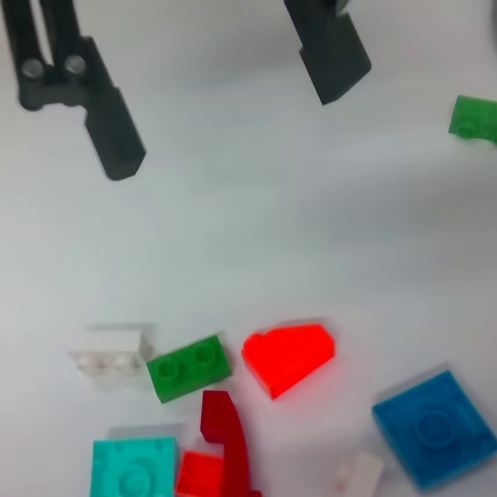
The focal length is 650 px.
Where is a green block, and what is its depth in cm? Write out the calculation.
Position in the image: (199, 364)
Edge pixels: (153, 383), (225, 354)
Span in pixels = √((225 - 153)² + (383 - 354)²) = 78 px
Real span ≈ 3.0 cm
Distance from the camera = focal length × real span / span in pixels = 650 × 3.0 / 78 = 25.0 cm
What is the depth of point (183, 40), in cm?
36.5
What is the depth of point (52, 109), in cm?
35.5
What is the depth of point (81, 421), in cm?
26.2
